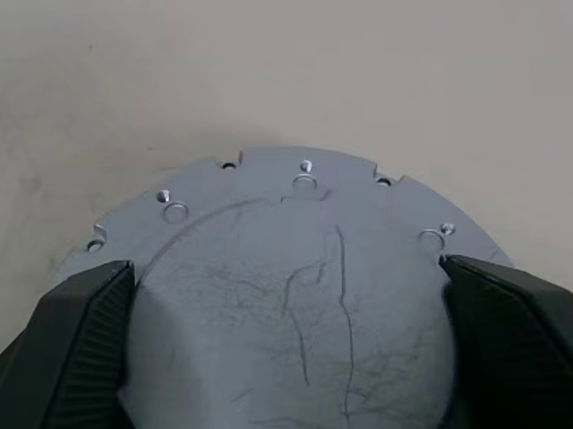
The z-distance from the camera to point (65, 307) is 7 cm.
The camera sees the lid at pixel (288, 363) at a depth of 8 cm.
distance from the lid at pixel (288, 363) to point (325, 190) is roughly 4 cm
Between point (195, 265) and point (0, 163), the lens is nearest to point (195, 265).
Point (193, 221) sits 10 cm from the camera.
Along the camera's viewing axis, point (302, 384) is 8 cm out.
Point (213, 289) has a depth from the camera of 9 cm.
